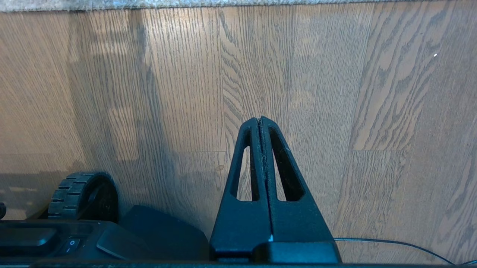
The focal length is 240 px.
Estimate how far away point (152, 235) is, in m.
0.48
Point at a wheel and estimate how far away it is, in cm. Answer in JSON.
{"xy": [85, 195], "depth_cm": 43.5}
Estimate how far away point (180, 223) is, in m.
0.54
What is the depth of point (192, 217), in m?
0.57
